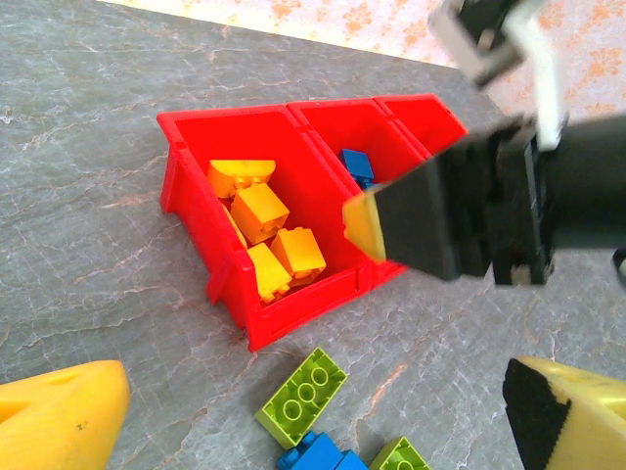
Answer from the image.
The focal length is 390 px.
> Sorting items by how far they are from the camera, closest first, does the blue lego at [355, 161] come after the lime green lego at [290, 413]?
Yes
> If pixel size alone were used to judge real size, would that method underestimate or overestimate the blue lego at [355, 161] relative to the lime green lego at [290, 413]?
Underestimate
